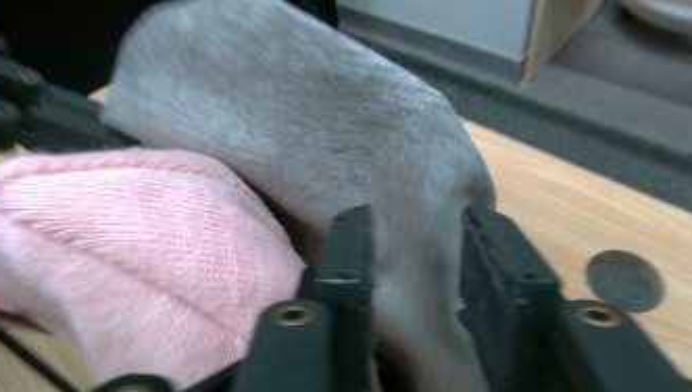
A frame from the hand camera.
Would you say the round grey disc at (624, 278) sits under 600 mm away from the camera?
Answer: Yes.
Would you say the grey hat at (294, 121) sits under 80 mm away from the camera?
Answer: No.
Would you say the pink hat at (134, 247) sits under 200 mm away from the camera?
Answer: Yes.
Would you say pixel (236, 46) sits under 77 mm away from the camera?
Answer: No.
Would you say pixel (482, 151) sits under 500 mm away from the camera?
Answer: Yes.
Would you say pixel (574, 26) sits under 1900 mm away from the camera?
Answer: Yes.
